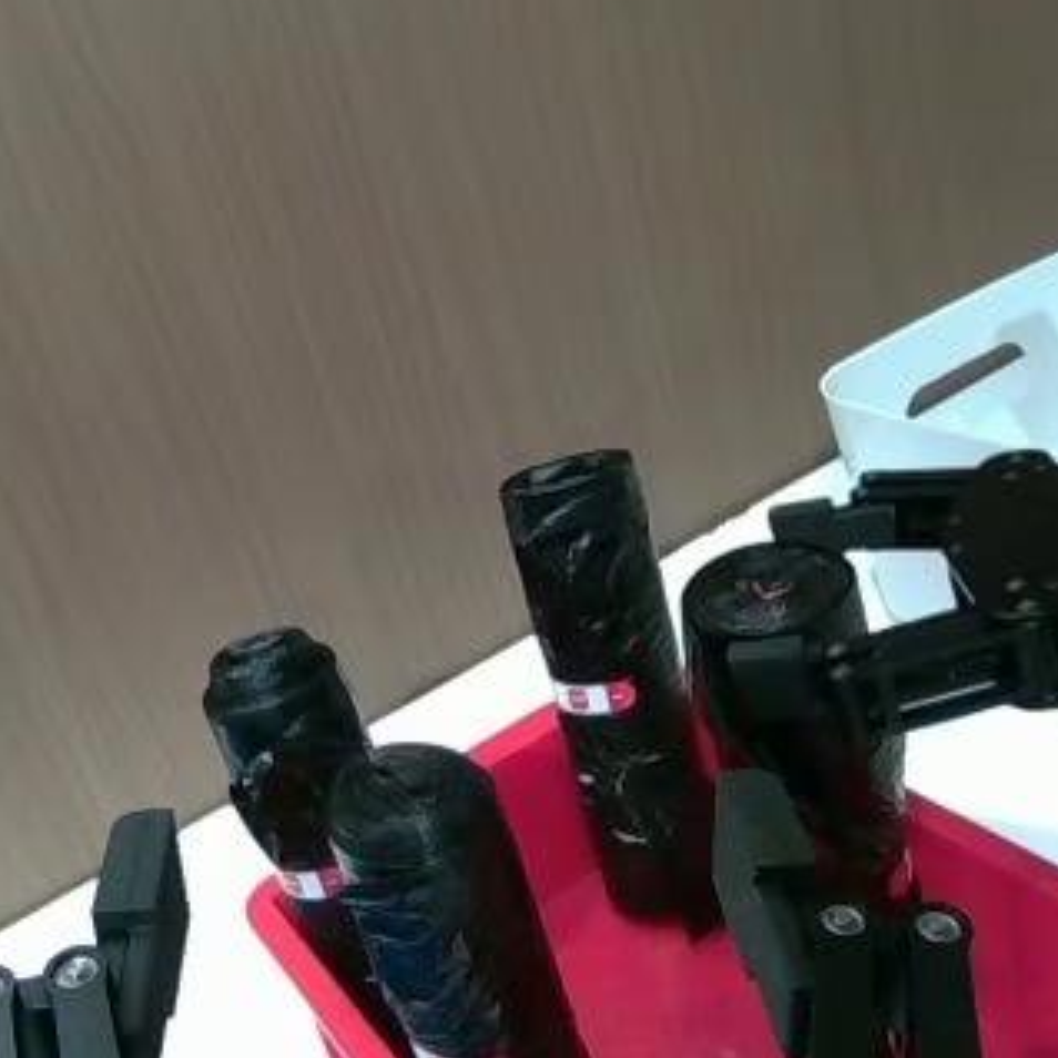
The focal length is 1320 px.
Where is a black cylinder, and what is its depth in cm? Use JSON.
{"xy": [437, 889], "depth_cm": 29.2}
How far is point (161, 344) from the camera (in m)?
0.556
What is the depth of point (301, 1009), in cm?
48.4
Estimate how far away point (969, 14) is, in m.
0.729
